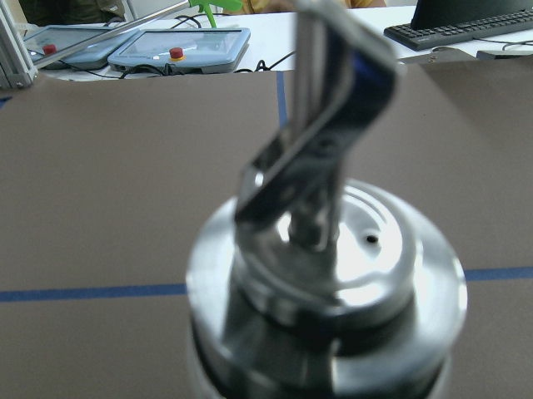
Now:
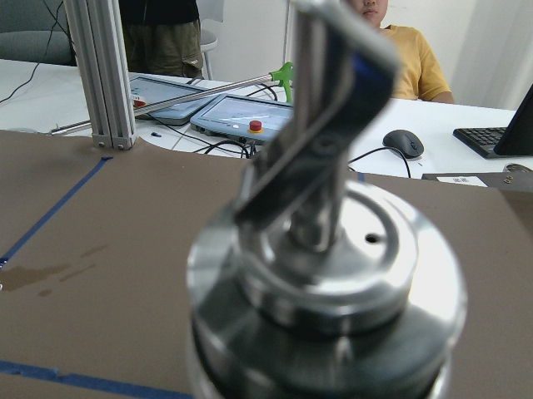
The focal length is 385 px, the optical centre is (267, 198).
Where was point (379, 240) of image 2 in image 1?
moved
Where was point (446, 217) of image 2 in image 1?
hidden
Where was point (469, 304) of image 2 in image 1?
[385, 164]
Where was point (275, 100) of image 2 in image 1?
[198, 28]
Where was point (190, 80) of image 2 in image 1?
[107, 23]
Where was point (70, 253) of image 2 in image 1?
out of view
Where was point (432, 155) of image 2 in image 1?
hidden
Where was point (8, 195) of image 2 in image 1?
out of view
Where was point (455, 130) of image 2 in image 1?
[385, 29]
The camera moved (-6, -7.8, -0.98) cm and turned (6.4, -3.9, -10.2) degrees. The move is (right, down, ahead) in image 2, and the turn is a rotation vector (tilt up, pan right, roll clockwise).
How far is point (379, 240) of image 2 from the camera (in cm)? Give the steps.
Same point in image 1: it moved, so can't triangulate
Depth ≈ 14.0 cm
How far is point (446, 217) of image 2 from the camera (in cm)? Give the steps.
Same point in image 1: hidden, so can't triangulate
Depth ≈ 52.9 cm
